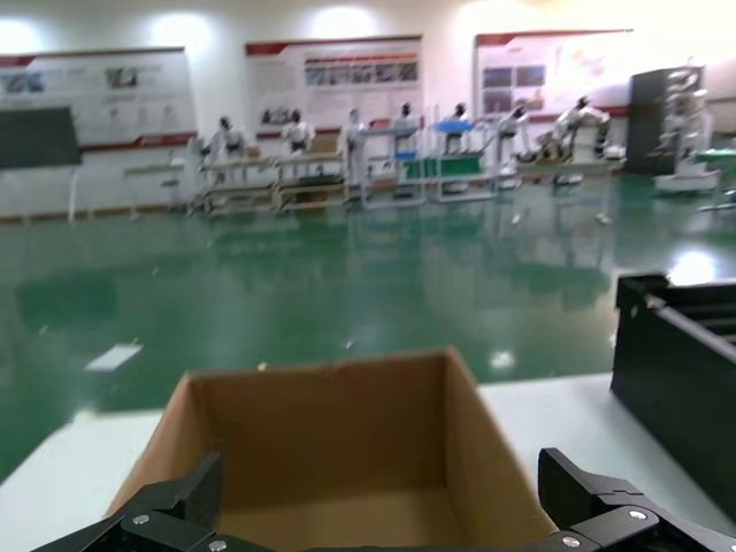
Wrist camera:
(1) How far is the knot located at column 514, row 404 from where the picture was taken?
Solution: The camera can't see the knot from here.
(2) Can the camera see the box right now? Write 1 for yes and 0 for no.
Solution: 1
(3) depth of the spot at column 625, row 395
Solution: 0.56m
